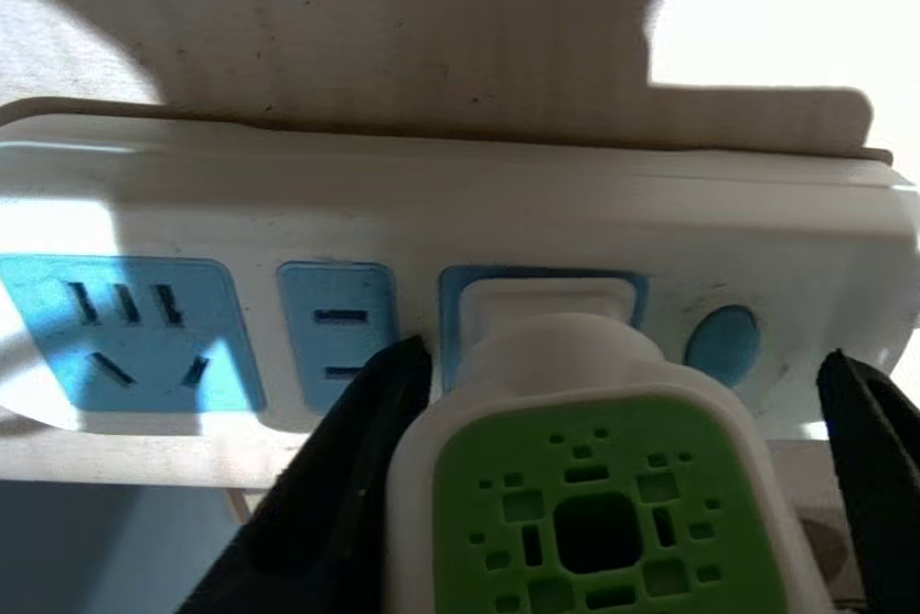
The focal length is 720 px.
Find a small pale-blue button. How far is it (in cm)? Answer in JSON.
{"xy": [723, 345], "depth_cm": 12.9}
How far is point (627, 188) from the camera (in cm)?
12.0
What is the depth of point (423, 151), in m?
0.121
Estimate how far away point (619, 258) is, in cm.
12.0
